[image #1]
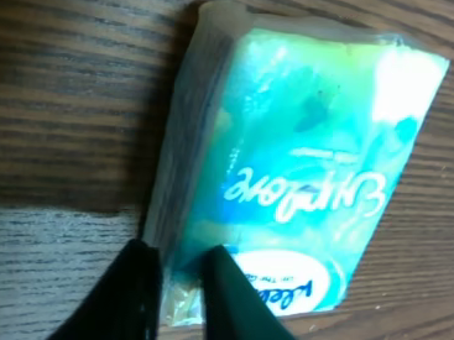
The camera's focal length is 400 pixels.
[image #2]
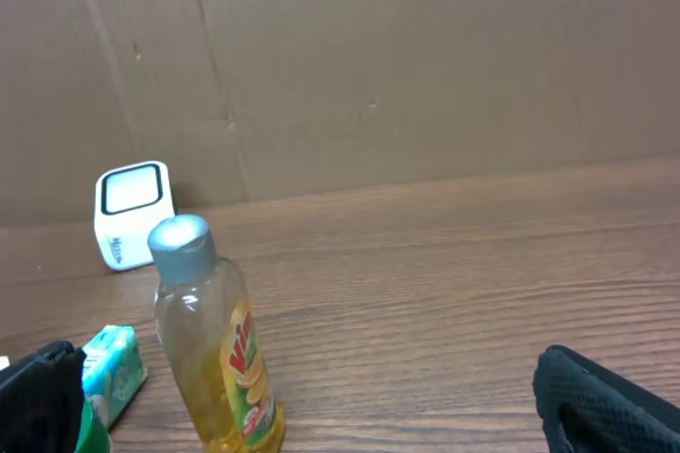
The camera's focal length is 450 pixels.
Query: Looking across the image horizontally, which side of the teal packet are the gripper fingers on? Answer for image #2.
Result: Right.
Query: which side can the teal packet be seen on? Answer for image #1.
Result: Right.
